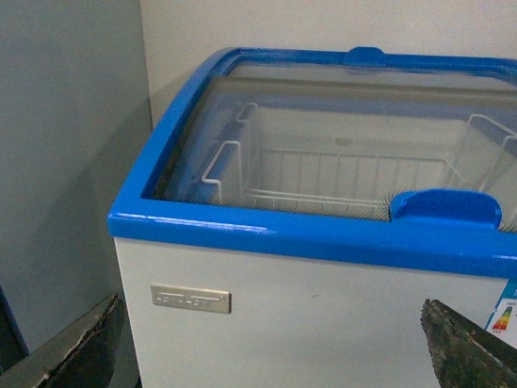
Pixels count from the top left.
Q: the fridge seen at (286, 258) less than 20 inches from the end effector fingertips
A: Yes.
